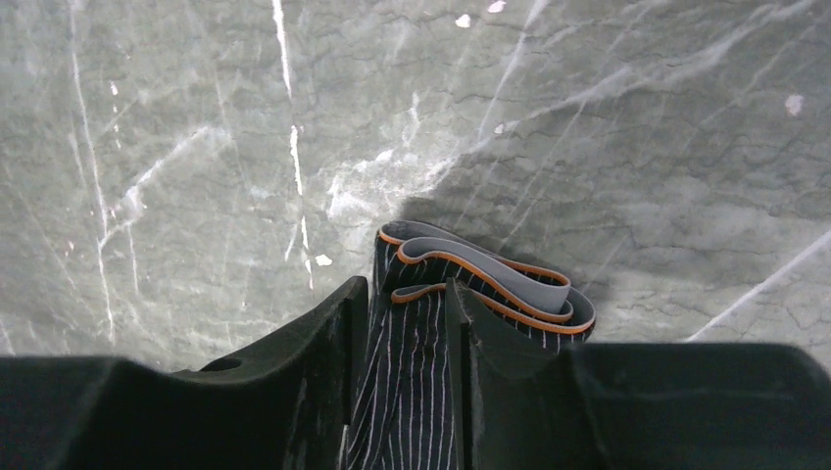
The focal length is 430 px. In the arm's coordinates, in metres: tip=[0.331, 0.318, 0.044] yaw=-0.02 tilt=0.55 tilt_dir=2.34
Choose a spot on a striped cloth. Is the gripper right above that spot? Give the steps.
Striped cloth: at (399, 433)
Spot straight below the gripper: (422, 267)
Gap right in the image ~ -0.003 m
Gap up in the image ~ -0.076 m
Image right, in the arm's axes = (cos(yaw), sin(yaw)) = (cos(-0.02), sin(-0.02)) = (1.000, -0.020)
Image up, in the arm's axes = (-sin(yaw), cos(yaw)) = (0.020, 1.000)
Move = gap right * image right + gap up * image up = -0.003 * (1.000, -0.020) + (-0.076) * (0.020, 1.000) = (-0.005, -0.076) m
New position = tip + move = (0.331, 0.318) + (-0.005, -0.076) = (0.326, 0.242) m
Length of the move = sqrt((-0.005)**2 + (-0.076)**2) = 0.076 m
Lined up (within 0.02 m)? 0.076 >= 0.02, so no
